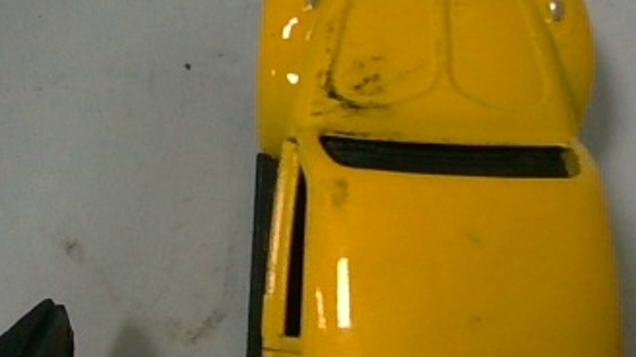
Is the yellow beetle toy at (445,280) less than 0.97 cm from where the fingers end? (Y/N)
N
